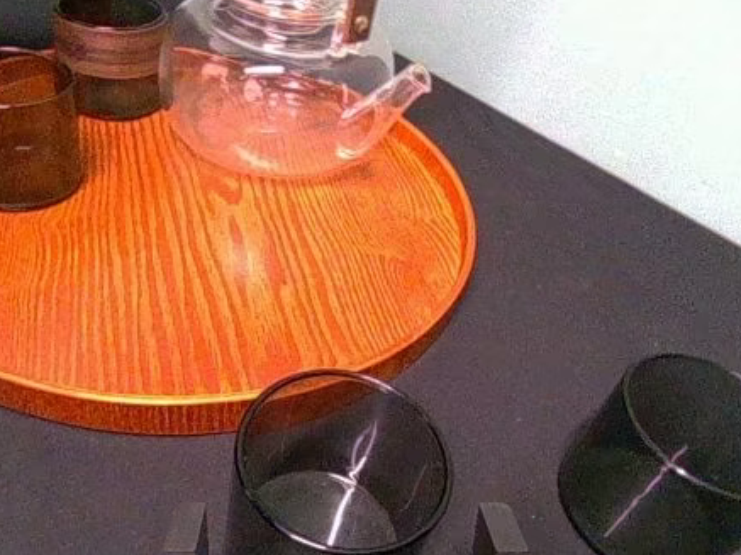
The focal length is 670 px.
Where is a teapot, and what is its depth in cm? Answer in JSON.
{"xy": [278, 82], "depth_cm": 35.7}
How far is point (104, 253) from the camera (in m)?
0.33
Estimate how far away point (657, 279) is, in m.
0.39
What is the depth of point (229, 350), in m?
0.29
